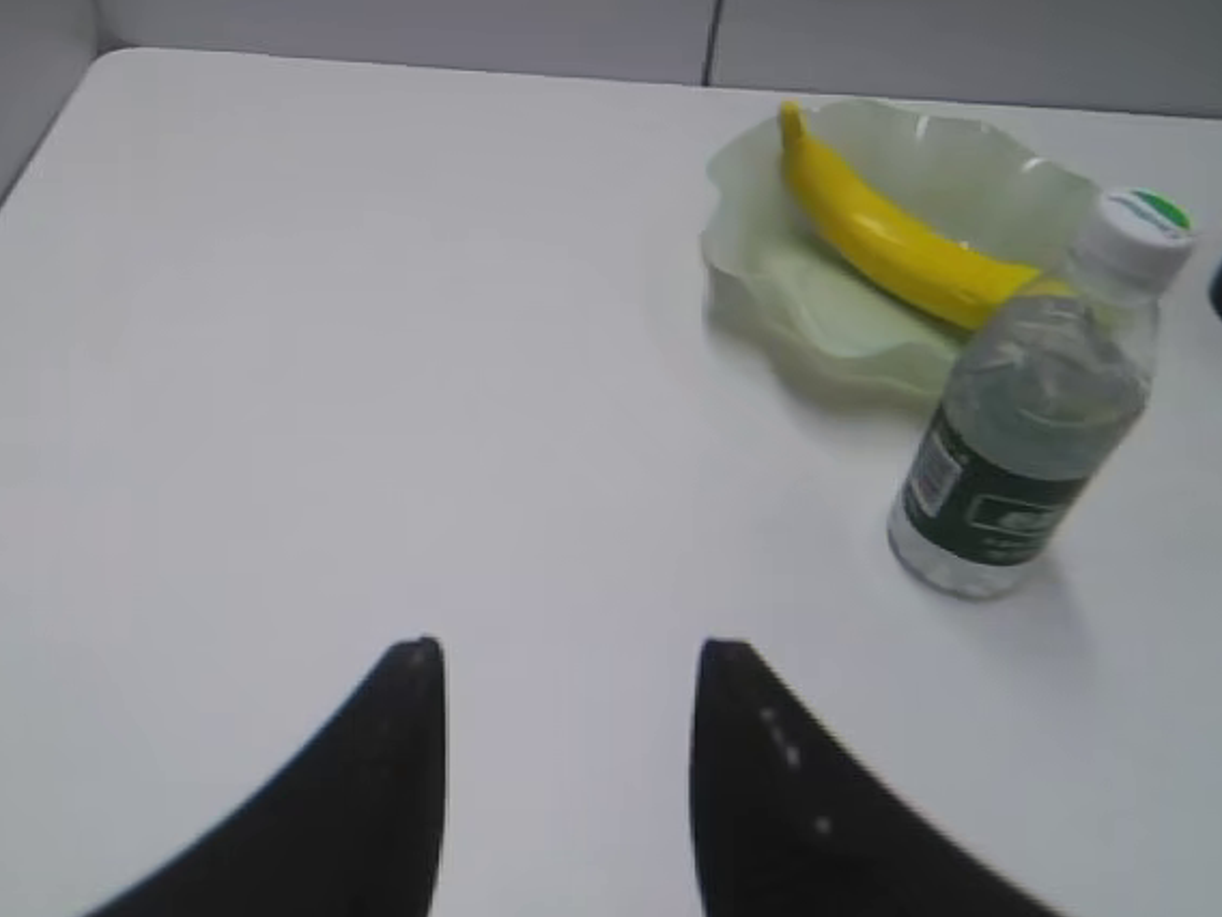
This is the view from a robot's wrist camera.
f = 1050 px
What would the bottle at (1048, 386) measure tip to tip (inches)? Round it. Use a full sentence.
The actual length of the bottle at (1048, 386) is close to 7 in.
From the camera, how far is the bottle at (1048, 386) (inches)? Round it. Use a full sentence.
The camera is separated from the bottle at (1048, 386) by 14 in.
